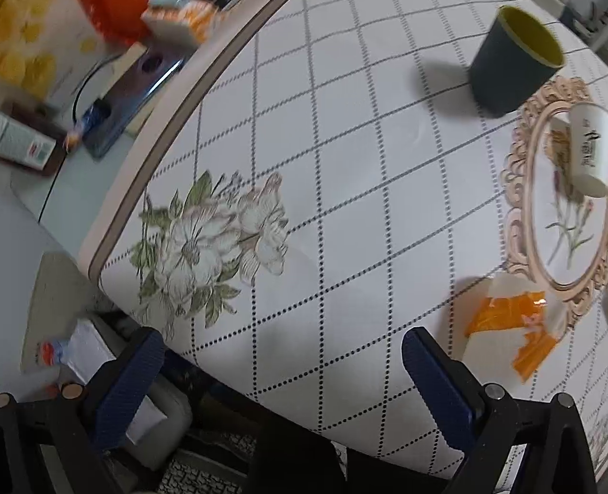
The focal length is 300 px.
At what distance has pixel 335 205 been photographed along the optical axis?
0.249 m

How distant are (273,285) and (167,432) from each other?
1.890ft

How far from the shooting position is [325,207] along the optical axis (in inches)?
9.81

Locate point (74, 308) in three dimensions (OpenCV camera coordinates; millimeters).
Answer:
(-582, 162, 573)

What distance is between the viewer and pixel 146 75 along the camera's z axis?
27.1cm

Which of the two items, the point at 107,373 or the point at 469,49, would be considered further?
the point at 469,49

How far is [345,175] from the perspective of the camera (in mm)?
250

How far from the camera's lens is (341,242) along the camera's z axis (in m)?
0.246

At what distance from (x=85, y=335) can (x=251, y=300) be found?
583mm

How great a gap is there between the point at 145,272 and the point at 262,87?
219 mm

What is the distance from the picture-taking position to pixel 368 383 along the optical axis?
0.234 metres

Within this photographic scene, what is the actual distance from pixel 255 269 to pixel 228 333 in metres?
0.062

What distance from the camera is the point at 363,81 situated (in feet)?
0.838

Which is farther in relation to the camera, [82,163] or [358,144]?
[82,163]

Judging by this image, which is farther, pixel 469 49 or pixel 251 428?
pixel 251 428

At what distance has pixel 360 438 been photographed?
22.9cm

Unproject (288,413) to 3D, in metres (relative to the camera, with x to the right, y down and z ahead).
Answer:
(-0.011, 0.151, 0.237)
